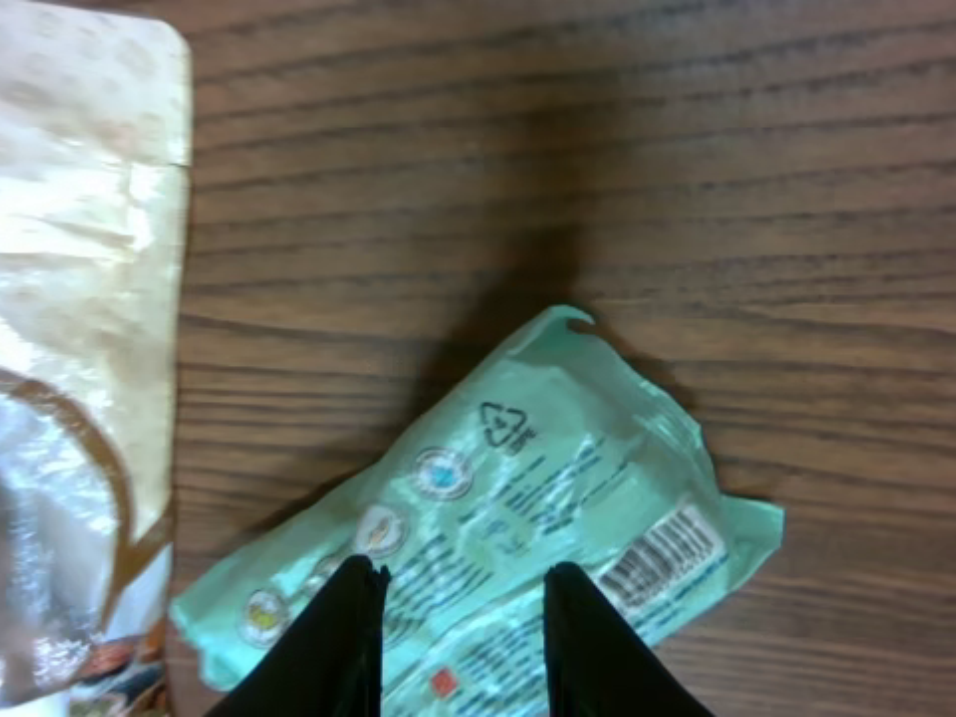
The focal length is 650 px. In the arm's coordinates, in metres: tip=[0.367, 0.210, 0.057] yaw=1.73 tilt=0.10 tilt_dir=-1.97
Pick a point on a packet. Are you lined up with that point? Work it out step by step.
Packet: at (548, 471)
Going straight down, the gripper lands at: (492, 474)
Gap right in the image: about 0.010 m
Gap up in the image: about 0.001 m
Image right, in the arm's axes = (cos(yaw), sin(yaw)) = (cos(1.73), sin(1.73)) = (-0.159, 0.987)
Image up, in the arm's axes = (-sin(yaw), cos(yaw)) = (-0.987, -0.159)
Move = gap right * image right + gap up * image up = 0.010 * (-0.159, 0.987) + 0.001 * (-0.987, -0.159) = (-0.003, 0.010) m
New position = tip + move = (0.367, 0.210) + (-0.003, 0.010) = (0.364, 0.220) m
Length of the move = sqrt((-0.003)^2 + 0.010^2) = 0.010 m
Lined up (within 0.02 m)? 0.010 < 0.02, so yes
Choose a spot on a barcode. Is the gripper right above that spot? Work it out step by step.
Barcode: at (680, 544)
Going straight down, the gripper lands at: (492, 474)
Gap right in the image: about 0.037 m
Gap up in the image: about -0.012 m
Image right, in the arm's axes = (cos(yaw), sin(yaw)) = (cos(1.73), sin(1.73)) = (-0.159, 0.987)
Image up, in the arm's axes = (-sin(yaw), cos(yaw)) = (-0.987, -0.159)
Move = gap right * image right + gap up * image up = 0.037 * (-0.159, 0.987) + (-0.012) * (-0.987, -0.159) = (0.006, 0.038) m
New position = tip + move = (0.367, 0.210) + (0.006, 0.038) = (0.373, 0.248) m
Length of the move = sqrt(0.006^2 + 0.038^2) = 0.038 m
Lined up (within 0.02 m)? 0.038 >= 0.02, so no
